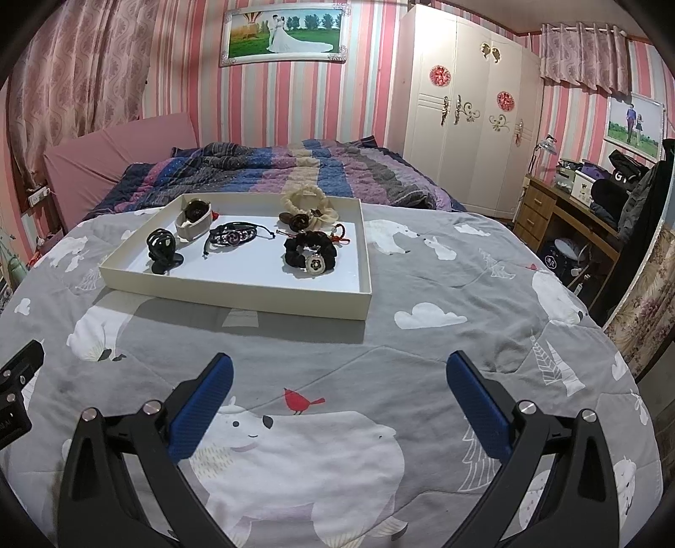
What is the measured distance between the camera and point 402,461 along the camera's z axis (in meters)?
0.141

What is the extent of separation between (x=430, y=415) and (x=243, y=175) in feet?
4.952

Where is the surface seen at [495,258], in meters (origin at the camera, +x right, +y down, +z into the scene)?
(0.257, -0.030, 0.368)

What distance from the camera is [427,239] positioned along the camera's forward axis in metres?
0.390

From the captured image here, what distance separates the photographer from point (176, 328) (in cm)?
21.5

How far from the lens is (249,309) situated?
24.5 cm

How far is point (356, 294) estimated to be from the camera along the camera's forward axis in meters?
0.228

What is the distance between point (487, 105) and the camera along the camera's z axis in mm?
1813

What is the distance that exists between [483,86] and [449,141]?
0.746 metres

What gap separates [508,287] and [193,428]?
37.6 centimetres

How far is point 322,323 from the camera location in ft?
0.799

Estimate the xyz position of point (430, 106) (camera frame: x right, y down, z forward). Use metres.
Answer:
(0.840, -1.540, 1.872)

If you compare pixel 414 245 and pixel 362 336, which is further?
pixel 414 245

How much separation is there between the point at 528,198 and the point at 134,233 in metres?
2.617

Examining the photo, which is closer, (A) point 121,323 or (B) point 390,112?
(A) point 121,323

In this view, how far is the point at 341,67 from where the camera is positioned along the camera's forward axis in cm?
208.1

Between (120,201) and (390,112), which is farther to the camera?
(390,112)

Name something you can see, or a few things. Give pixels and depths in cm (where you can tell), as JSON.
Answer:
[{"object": "bedspread", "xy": [443, 270], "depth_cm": 32.8}, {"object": "striped purple-blue quilt", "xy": [316, 168], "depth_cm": 152.9}, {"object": "white wardrobe", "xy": [468, 113], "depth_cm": 188.5}, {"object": "wooden desk", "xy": [561, 210]}]
